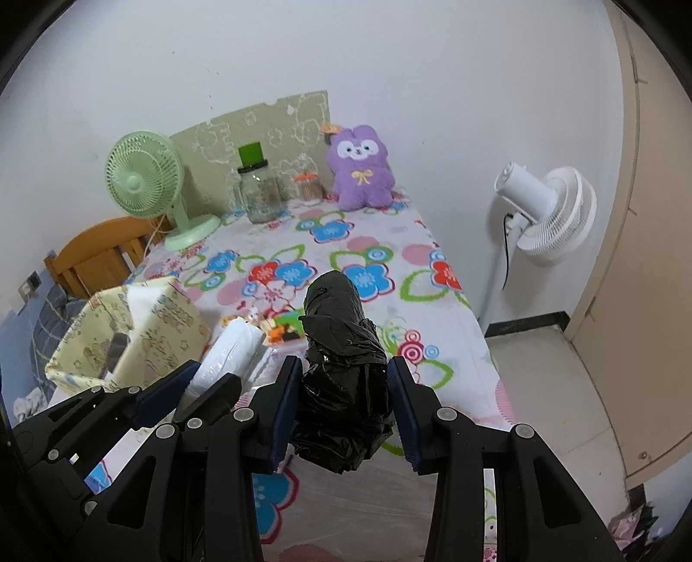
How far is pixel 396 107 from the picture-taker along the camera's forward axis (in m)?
0.53

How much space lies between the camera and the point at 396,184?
0.67m

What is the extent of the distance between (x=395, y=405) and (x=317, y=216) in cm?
52.2

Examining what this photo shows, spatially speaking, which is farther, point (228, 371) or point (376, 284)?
point (376, 284)

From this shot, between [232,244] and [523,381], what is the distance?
3.877 feet

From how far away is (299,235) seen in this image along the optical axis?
1.665ft

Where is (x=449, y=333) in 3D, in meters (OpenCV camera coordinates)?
(0.117, 0.041, 0.277)

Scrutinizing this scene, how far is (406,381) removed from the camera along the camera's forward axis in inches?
3.81

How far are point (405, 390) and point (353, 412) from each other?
24mm

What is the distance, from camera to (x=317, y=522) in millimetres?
149

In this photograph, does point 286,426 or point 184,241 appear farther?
point 184,241

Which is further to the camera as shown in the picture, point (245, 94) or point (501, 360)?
point (501, 360)

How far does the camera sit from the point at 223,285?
0.41m

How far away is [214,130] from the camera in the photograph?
0.55 m

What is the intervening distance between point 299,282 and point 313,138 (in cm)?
43.3

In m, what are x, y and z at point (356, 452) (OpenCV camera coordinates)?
(0.006, 0.068, 0.102)

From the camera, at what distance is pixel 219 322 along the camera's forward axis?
341 millimetres
